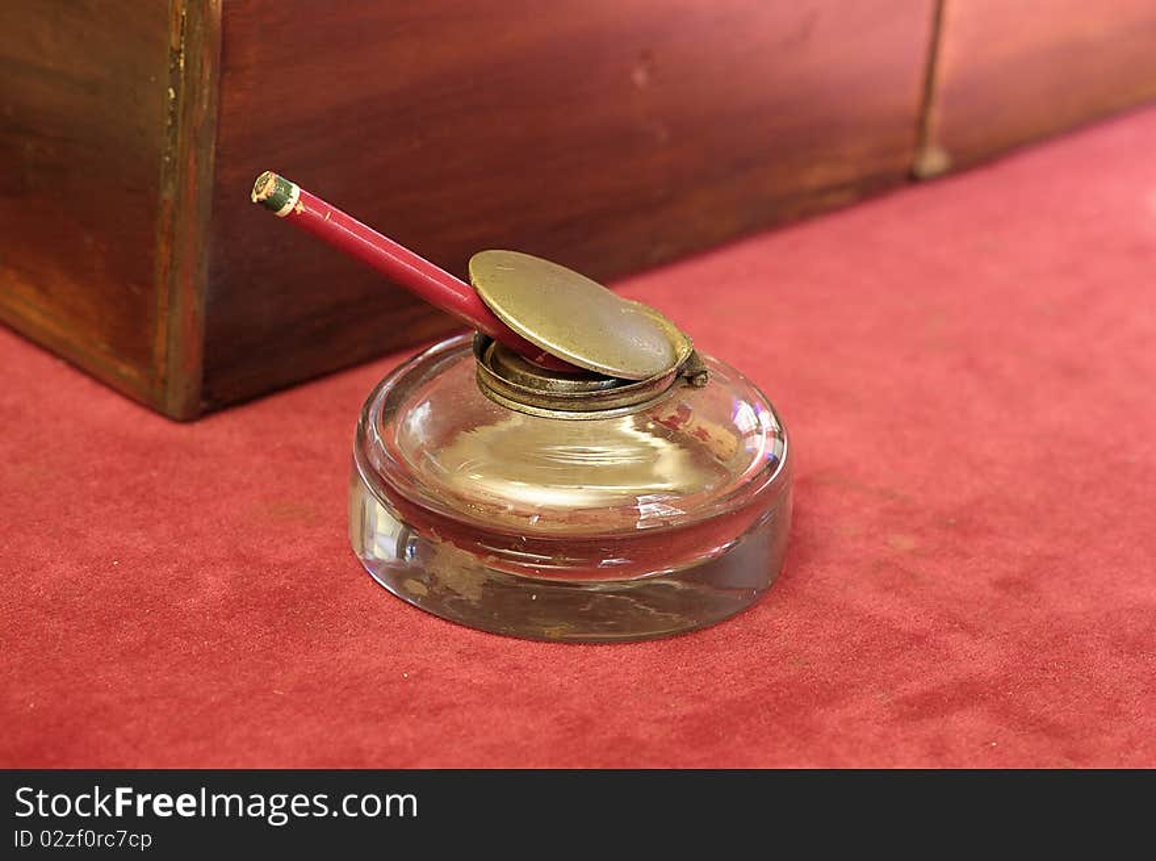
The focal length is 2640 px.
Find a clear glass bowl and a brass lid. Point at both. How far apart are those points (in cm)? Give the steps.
Clear glass bowl: at (566, 505), depth ≈ 61.2 cm
Brass lid: at (577, 317), depth ≈ 62.4 cm
Difference across the image ≈ 4.4 cm
Depth difference = 62.4 − 61.2 = 1.2 cm
Distance = √(difference across the image² + depth difference²) = √(4.4² + 1.2²) = 4.6 cm
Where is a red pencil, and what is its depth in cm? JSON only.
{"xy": [392, 260], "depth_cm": 62.2}
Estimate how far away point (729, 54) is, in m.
0.825
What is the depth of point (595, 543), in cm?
60.9
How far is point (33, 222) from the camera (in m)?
0.727
